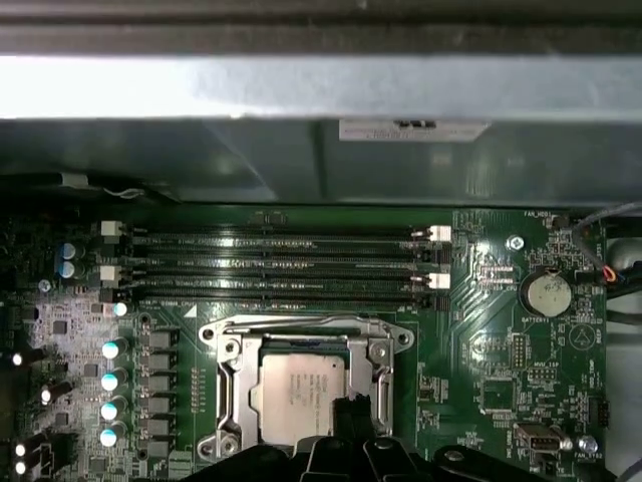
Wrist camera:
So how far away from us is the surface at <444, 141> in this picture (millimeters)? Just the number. 89
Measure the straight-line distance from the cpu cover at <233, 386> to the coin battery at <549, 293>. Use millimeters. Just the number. 153
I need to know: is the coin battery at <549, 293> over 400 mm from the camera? no
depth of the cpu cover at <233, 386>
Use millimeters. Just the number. 187
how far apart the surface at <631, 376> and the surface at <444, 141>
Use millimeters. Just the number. 193
